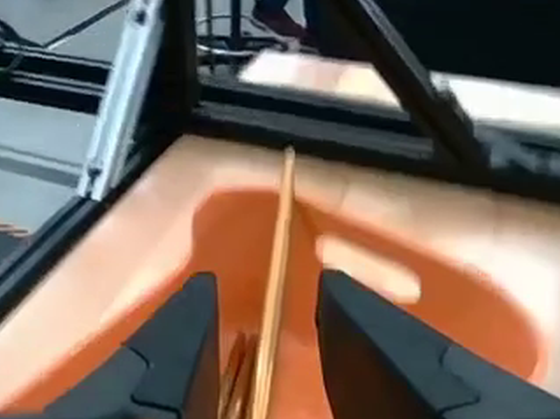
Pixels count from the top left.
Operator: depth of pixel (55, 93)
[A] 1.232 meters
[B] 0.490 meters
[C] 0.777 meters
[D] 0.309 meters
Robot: B
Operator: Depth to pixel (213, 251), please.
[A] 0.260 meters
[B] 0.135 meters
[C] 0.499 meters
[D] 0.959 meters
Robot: A
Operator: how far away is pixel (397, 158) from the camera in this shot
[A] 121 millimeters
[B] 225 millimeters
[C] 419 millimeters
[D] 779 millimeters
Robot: C
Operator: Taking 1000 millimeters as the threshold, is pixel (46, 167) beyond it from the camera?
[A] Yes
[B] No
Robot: A
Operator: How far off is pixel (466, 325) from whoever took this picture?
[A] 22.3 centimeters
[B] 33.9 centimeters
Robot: A
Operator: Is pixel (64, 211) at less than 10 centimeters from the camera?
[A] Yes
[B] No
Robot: B
